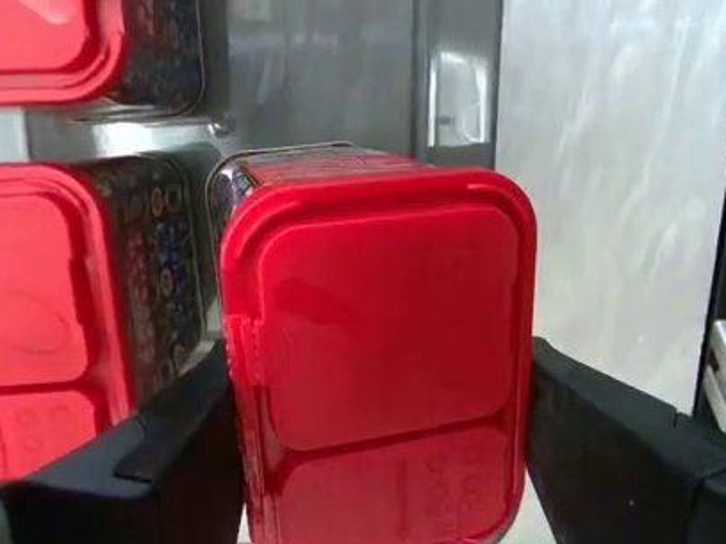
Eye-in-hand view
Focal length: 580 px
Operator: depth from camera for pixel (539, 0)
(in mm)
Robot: 183 millimetres
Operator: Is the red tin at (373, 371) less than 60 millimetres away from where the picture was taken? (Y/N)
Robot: N
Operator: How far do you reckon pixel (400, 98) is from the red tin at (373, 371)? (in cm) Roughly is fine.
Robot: 12 centimetres
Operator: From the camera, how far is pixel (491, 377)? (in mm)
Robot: 90 millimetres
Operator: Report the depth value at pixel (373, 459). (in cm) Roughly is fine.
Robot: 9 centimetres
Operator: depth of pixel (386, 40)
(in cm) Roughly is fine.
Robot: 18 centimetres
